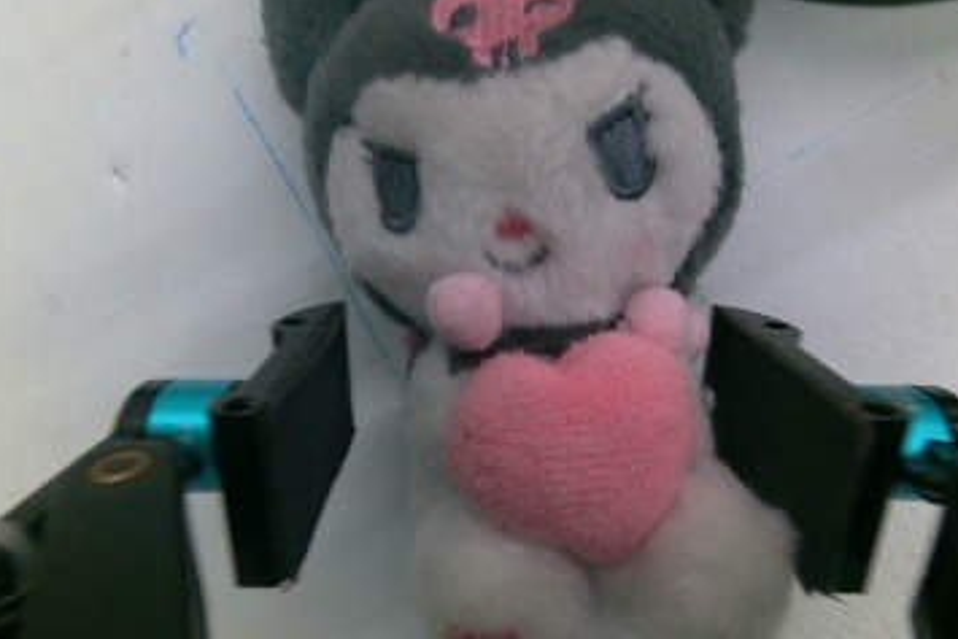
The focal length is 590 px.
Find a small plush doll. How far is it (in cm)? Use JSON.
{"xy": [519, 114], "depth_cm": 6.8}
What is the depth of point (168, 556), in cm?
5.2
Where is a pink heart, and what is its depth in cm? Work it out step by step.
Pixel: (570, 443)
Opposite edges: (466, 390), (682, 475)
Span in pixels = √((682 - 466)² + (475 - 390)²) = 232 px
True span ≈ 2.6 cm
Depth = focal length · true span / span in pixels = 590 · 2.6 / 232 = 6.6 cm
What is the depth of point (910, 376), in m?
0.112
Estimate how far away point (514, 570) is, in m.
0.064
